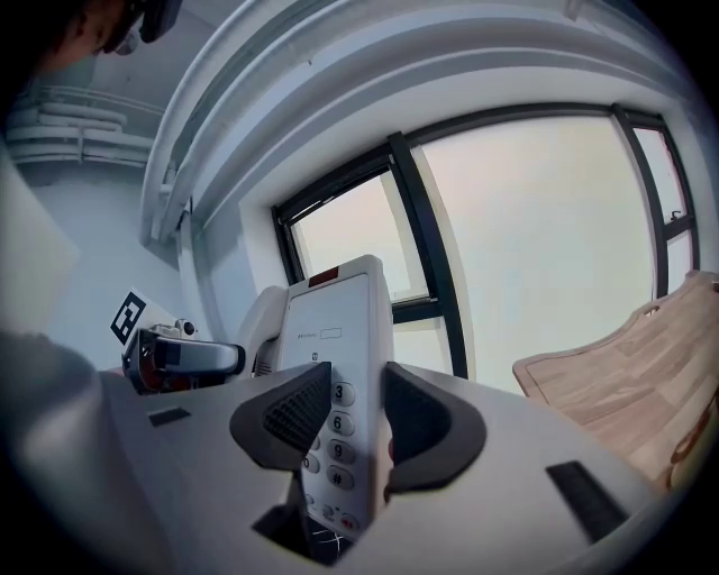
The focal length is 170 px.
**When you look at this photo, can you tell me which of the two, the point at (303, 211) or the point at (502, 170), is positioned farther away from the camera that took it?**
For the point at (303, 211) versus the point at (502, 170), the deeper object is the point at (303, 211).

**distance camera the point at (515, 284)**
The depth of the point at (515, 284) is 26.4 inches.

**how far is the point at (382, 138) from the point at (502, 170) in real life**
The distance separating the point at (502, 170) and the point at (382, 138) is roughly 25.0 inches.

**I want to know how far the point at (463, 289) is from the camera.**
The point at (463, 289) lies at roughly 30.2 inches from the camera.

**Give an estimate of the distance between the point at (515, 284) and the point at (474, 236).**
The vector from the point at (515, 284) to the point at (474, 236) has a length of 12.6 inches.

**The point at (461, 231) is how far from the camera?**
The range from the camera to the point at (461, 231) is 29.6 inches.

**Give me the range from the camera to the point at (382, 138).**
The distance from the camera to the point at (382, 138) is 28.2 inches.

**What's the distance to the point at (474, 236) from the camera position?**
Measured from the camera, the point at (474, 236) is 28.6 inches away.

